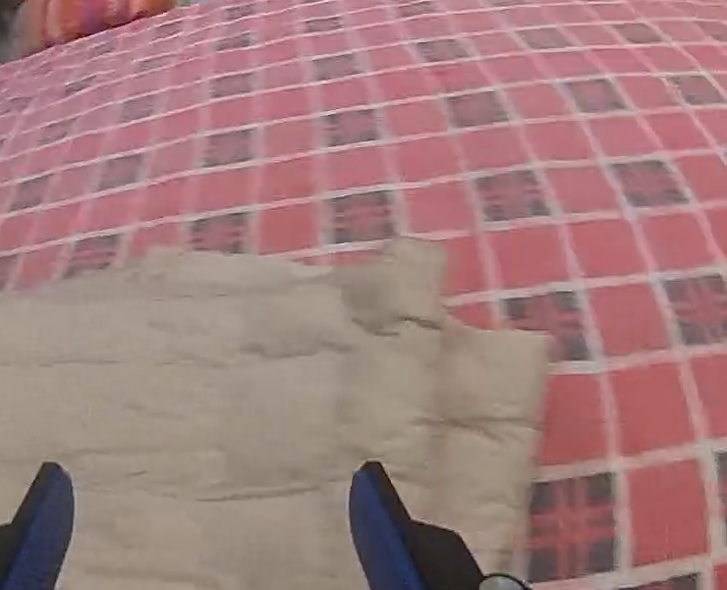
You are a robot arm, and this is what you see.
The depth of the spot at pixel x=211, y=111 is 48.7 centimetres.
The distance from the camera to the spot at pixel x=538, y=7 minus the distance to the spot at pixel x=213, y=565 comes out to 31.6 centimetres.
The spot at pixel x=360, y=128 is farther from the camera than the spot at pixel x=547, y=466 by 19.0 centimetres.
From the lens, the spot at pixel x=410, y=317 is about 28.2 centimetres away.
